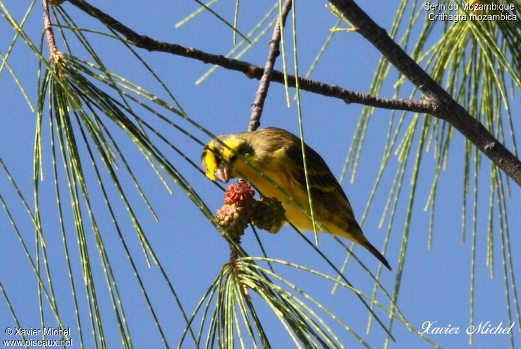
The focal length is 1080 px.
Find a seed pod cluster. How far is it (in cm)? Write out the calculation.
Pixel: (249, 211)
Endpoints: (217, 209), (284, 216)
Size in the image = √((284 - 217)² + (216 - 209)²) = 67 px
Actual size ≈ 3.0 cm
Depth = focal length × actual size / size in the image = 1080 × 3.0 / 67 = 48.4 cm
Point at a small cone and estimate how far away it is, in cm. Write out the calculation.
Pixel: (232, 219)
Endpoints: (226, 204), (239, 237)
Size in the image = √((239 - 226)² + (237 - 204)²) = 35 px
Actual size ≈ 1.6 cm
Depth = focal length × actual size / size in the image = 1080 × 1.6 / 35 = 49.4 cm
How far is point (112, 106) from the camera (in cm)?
42.0
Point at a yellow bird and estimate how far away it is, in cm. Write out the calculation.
Pixel: (288, 178)
Endpoints: (219, 136), (390, 267)
Size in the image = √((390 - 219)² + (267 - 136)²) = 215 px
Actual size ≈ 12.9 cm
Depth = focal length × actual size / size in the image = 1080 × 12.9 / 215 = 64.8 cm
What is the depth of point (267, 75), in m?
0.532
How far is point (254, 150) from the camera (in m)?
0.642
